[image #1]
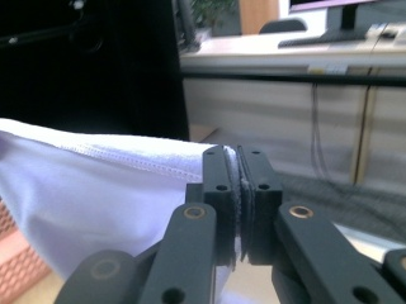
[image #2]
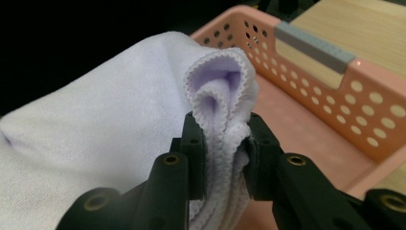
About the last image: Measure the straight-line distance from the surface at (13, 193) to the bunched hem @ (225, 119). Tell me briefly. roughly 0.4 feet
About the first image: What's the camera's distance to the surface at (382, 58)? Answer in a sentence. The camera is 3.7 feet from the surface at (382, 58).
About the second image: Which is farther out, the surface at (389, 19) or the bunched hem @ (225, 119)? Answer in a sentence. The surface at (389, 19) lies farther out.
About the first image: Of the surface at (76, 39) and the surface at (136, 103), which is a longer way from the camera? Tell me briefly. The surface at (136, 103), I'd say.
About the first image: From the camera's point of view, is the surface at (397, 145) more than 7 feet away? No.
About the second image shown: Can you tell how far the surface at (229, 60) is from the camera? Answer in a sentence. It's 0.3 feet away.
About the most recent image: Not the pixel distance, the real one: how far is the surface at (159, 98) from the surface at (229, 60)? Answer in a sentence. My estimate is 0.3 feet.
